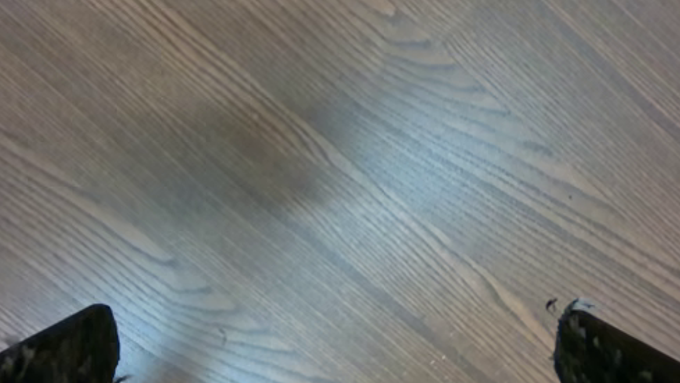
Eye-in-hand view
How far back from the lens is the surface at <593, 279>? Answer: 41.8 centimeters
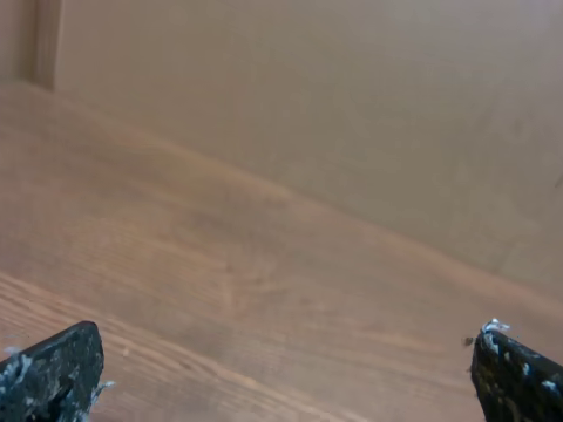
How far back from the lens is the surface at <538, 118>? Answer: 53.0 centimeters
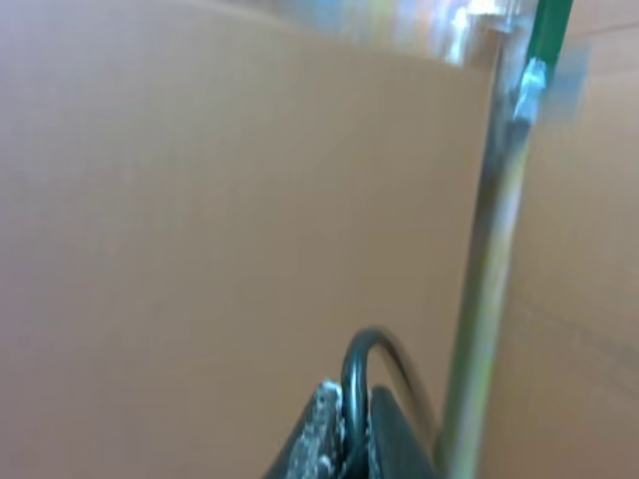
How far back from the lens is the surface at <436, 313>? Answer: 53.0 centimeters
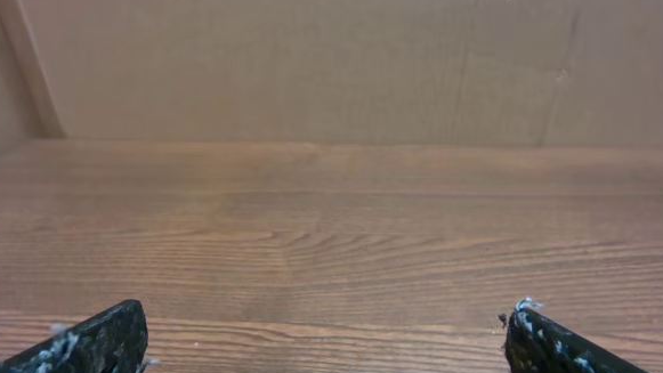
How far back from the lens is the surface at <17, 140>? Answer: 62.8 centimeters
